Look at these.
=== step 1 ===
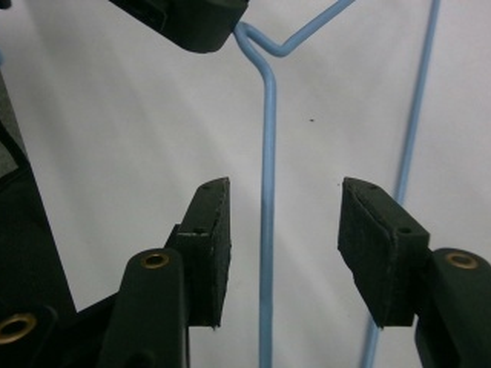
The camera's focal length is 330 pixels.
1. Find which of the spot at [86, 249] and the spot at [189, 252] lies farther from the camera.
the spot at [86, 249]
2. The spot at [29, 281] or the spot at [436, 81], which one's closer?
the spot at [436, 81]
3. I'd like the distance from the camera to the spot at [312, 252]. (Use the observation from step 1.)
about 162 mm
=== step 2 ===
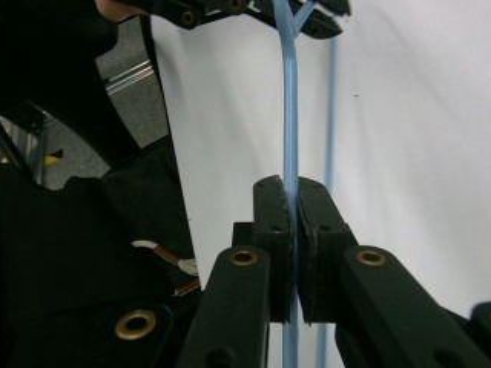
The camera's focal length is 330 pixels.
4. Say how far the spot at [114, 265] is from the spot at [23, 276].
about 72 mm
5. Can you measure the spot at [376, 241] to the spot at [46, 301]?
about 262 mm
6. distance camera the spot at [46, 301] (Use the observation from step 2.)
about 277 mm
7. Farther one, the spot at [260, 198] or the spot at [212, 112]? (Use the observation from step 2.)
the spot at [212, 112]
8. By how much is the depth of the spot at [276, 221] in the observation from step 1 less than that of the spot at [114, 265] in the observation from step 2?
149 mm
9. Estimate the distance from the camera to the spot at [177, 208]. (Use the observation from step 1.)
about 176 mm
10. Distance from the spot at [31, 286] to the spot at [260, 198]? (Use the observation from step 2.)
about 276 mm
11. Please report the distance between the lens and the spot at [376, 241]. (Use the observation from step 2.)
about 201 mm
